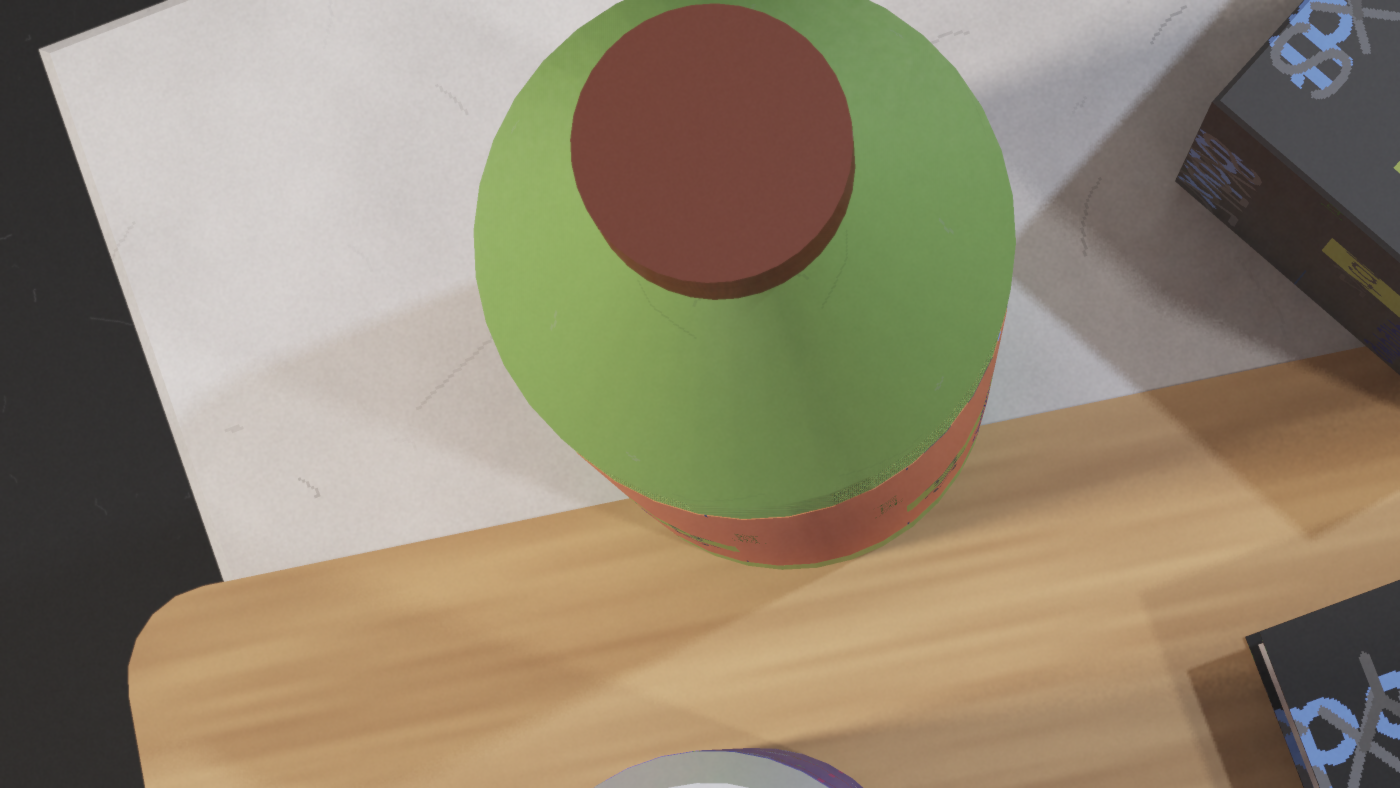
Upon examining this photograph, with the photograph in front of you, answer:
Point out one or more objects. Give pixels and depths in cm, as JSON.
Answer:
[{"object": "bottle", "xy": [752, 267], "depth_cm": 33.3}]

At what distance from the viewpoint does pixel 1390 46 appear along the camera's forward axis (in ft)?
1.54

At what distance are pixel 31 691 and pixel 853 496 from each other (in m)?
1.03

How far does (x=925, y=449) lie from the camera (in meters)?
0.41

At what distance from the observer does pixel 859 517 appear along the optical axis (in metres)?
0.45

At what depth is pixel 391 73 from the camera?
55.2 cm

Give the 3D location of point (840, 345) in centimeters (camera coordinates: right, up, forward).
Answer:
(1.6, 0.6, 37.0)

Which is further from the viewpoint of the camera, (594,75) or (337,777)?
(337,777)

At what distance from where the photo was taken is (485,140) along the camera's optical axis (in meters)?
0.55

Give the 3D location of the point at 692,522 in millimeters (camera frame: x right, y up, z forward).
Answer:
(-1, -18, 441)

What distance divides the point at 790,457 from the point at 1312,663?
0.15 metres

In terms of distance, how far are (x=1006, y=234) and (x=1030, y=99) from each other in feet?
0.51

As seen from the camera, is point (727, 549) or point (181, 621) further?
point (181, 621)

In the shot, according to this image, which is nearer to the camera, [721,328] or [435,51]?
[721,328]

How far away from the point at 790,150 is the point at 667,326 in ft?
0.12

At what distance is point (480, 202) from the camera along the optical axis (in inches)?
15.70

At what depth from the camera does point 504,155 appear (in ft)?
1.29

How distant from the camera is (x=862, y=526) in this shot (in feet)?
1.54
